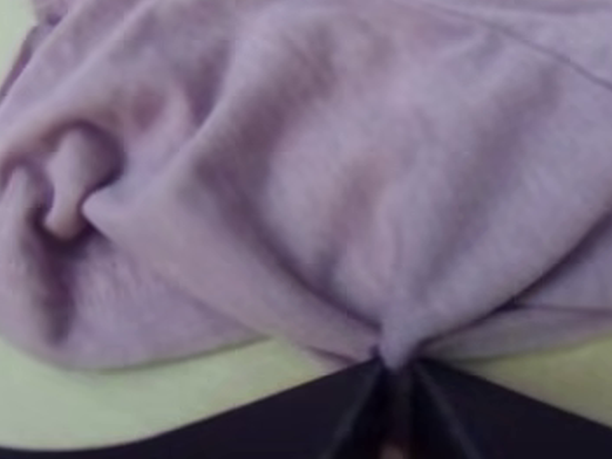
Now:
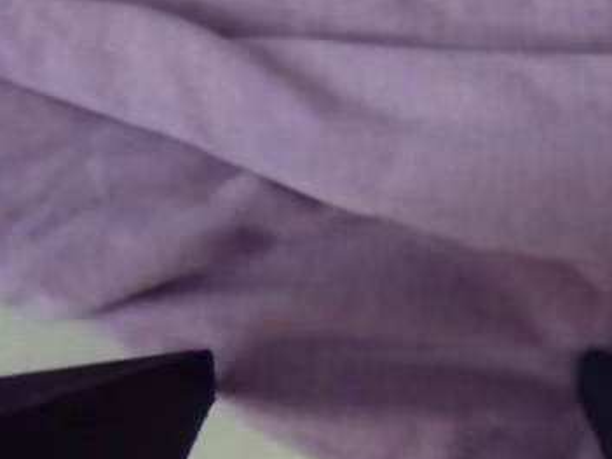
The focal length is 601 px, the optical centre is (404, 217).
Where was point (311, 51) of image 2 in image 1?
out of view
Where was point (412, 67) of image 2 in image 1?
out of view
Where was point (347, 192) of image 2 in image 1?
out of view
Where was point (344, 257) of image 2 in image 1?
out of view
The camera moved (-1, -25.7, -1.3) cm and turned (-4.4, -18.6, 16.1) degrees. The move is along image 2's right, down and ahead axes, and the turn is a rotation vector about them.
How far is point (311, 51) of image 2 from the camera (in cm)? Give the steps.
Same point in image 1: out of view, so can't triangulate
Depth ~ 10.9 cm
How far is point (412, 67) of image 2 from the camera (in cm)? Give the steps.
Same point in image 1: out of view, so can't triangulate
Depth ~ 10.3 cm
